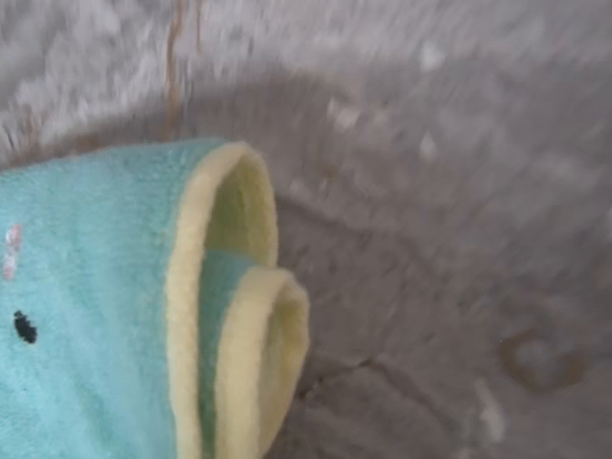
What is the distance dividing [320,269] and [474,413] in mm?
44

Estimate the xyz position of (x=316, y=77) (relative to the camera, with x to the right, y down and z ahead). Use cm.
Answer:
(0.1, -3.2, 10.6)

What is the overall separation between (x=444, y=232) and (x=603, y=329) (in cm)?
3.3

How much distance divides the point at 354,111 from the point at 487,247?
39 mm

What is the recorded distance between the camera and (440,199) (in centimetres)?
10.3

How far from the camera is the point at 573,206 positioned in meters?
0.100

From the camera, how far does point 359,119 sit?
105 millimetres

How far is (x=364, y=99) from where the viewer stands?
10.5 cm

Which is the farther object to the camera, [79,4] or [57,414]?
[79,4]

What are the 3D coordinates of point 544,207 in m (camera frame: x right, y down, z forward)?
(0.045, -0.003, 0.100)

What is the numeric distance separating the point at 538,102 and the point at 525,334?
0.043 m

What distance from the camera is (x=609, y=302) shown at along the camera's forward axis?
9.9 cm

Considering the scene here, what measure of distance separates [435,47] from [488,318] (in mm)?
54

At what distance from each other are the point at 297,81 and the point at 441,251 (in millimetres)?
48

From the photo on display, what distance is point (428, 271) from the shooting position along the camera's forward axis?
0.104m

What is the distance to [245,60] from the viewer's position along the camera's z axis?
0.109 m

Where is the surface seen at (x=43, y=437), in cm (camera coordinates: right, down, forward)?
(-6.7, 5.1, 9.6)

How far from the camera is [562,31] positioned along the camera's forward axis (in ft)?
0.326

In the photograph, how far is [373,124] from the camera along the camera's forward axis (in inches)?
4.12

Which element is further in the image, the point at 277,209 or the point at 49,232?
the point at 277,209
